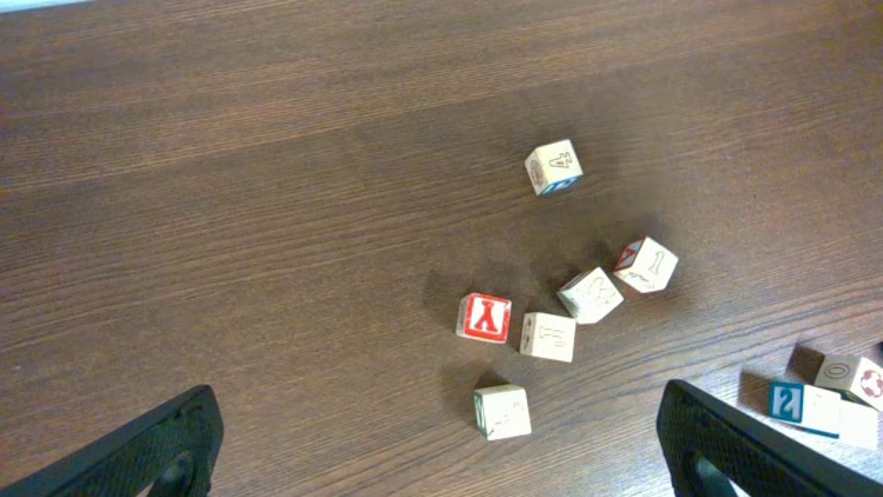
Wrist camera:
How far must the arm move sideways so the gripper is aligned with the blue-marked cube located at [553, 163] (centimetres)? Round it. right: 8 cm
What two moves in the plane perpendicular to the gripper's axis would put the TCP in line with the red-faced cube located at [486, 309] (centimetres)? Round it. right: 3 cm, down: 10 cm
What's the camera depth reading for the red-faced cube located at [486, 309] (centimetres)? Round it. 31 cm
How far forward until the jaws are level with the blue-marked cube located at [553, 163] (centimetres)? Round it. 27 cm
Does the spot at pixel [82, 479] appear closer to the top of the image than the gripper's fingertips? no
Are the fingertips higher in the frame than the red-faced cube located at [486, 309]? no
